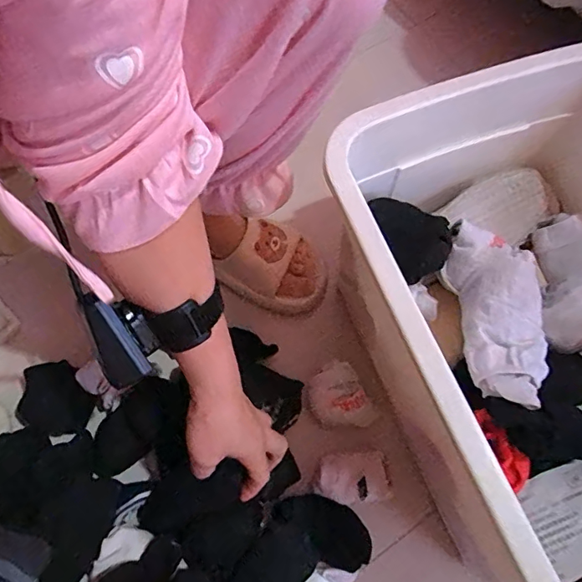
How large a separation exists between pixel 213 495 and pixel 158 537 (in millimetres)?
65

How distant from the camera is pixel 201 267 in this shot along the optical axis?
1.114 feet

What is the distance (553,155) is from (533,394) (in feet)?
1.052

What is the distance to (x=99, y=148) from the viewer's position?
0.253 metres

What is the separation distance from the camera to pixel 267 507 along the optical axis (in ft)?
1.666

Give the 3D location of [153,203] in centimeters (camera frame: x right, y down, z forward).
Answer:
(-8.1, -5.2, 28.3)

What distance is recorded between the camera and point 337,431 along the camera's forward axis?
1.749 feet

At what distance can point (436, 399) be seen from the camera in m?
0.321

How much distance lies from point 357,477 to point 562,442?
0.665 ft

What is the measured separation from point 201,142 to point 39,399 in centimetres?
42.0

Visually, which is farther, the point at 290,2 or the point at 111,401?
the point at 111,401

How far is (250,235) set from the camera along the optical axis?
58.0cm

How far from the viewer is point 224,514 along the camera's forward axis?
0.499m

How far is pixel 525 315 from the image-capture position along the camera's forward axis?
0.439 m

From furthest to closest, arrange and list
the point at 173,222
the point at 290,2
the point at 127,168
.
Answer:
the point at 173,222
the point at 127,168
the point at 290,2

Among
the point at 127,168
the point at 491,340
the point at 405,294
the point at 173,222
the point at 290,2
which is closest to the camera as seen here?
the point at 290,2

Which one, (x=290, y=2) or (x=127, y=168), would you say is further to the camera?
(x=127, y=168)

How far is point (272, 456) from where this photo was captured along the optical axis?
474 millimetres

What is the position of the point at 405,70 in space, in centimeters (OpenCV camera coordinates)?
(19.5, -37.6, 81.9)

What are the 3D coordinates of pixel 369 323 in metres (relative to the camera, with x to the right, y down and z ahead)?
(0.099, 0.041, 0.605)

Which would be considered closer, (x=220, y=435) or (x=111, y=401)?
(x=220, y=435)

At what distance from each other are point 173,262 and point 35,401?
350 mm

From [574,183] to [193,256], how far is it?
485 mm
